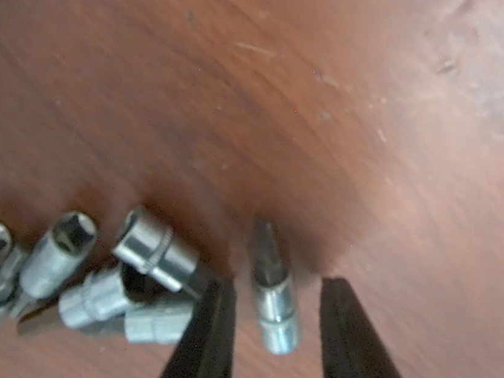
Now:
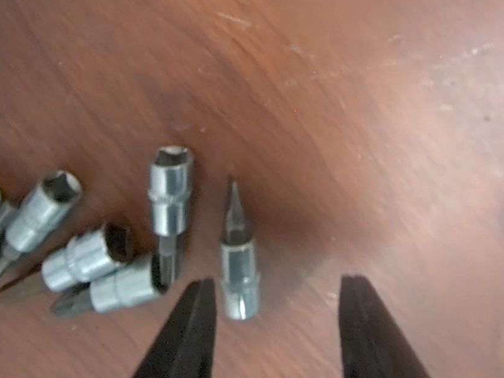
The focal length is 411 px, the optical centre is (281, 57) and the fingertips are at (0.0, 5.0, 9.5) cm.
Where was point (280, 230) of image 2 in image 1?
[312, 262]
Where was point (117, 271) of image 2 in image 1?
[137, 311]
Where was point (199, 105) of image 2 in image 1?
[220, 143]
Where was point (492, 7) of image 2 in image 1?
out of view
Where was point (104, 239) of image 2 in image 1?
[121, 278]
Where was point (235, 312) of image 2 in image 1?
[276, 347]
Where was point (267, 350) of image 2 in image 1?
[299, 365]
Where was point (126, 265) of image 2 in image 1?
[146, 305]
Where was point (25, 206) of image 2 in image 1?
[36, 254]
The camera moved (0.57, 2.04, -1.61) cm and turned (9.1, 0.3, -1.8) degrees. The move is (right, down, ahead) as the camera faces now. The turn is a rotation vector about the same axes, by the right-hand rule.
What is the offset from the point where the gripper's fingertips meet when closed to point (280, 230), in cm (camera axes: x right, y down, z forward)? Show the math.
Match in image 1: (312, 262)
Lens distortion: small
With the camera's turn undone = (312, 262) rotated by (-9.1, -0.3, 1.8) degrees = (305, 352)
Disparity in y = 352 - 230 = 122 px
Pixels from centre = 352 - 57 = 295 px
Depth = (focal length * move down - pixels from centre * move ahead) / disparity = (411 * 2.04 - 295 * (-1.61)) / 122 = (838.44 - (-474.95)) / 122 = 1313.39 / 122 = 10.8 cm
Right of the camera ≈ 0.0 cm
Down from the camera ≈ 4.2 cm
From the fingertips = (right, down, depth) - fingertips = (0.0, 4.2, 10.8) - (0.0, 5.0, 9.5) = (0.0, -0.8, 1.3) cm
Would the fingertips close on that exact spot? maybe
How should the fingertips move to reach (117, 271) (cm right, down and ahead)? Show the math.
Match in image 1: (137, 311)
Lens distortion: small
With the camera's turn undone = (137, 311) rotated by (-9.1, -0.3, 1.8) degrees = (107, 407)
Disparity in y = 407 - 271 = 136 px
Pixels from centre = 407 - 57 = 350 px
Depth = (focal length * move down - pixels from centre * move ahead) / disparity = (411 * 2.04 - 350 * (-1.61)) / 136 = (838.44 - (-563.5)) / 136 = 1401.94 / 136 = 10.3 cm
Right of the camera ≈ -4.1 cm
Down from the camera ≈ 5.0 cm
From the fingertips = (right, down, depth) - fingertips = (-4.1, 5.0, 10.3) - (0.0, 5.0, 9.5) = (-4.1, 0.0, 0.8) cm
Would the fingertips close on that exact spot? maybe
